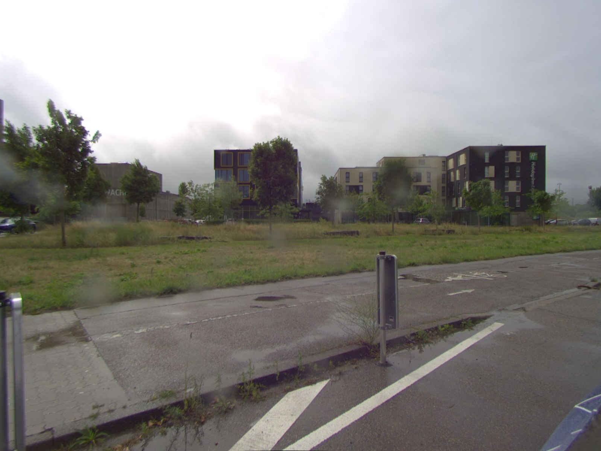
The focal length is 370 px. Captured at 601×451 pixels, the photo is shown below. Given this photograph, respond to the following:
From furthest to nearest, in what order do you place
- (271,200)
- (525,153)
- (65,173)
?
(525,153)
(271,200)
(65,173)

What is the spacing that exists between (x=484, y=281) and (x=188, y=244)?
1447 cm

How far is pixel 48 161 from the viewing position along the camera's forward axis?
17136mm

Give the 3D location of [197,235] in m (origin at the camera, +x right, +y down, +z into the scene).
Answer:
(-6.49, 0.59, 23.11)

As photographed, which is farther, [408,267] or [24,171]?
[24,171]

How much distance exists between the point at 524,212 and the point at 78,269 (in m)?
86.9

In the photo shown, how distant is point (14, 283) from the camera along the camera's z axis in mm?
7850

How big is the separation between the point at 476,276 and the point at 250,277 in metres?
5.40

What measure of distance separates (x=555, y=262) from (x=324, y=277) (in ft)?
28.3

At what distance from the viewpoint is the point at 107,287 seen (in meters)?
6.73

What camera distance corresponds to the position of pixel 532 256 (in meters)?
14.2

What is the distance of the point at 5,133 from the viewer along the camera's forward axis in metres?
29.3

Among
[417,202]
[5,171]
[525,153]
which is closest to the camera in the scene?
[5,171]

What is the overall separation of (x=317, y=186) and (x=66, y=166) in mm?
32246

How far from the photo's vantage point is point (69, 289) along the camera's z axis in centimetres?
669

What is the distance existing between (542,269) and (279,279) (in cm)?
756

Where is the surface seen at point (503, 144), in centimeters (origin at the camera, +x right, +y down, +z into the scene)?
(4205, -1621, 7884)

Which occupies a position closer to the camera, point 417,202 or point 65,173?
point 65,173

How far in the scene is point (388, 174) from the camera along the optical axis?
104 feet

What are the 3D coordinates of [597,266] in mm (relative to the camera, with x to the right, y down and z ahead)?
(8951, 1194, 11604)

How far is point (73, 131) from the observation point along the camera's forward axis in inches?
722

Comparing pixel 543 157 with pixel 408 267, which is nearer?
pixel 408 267

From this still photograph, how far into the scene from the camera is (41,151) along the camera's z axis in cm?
1695
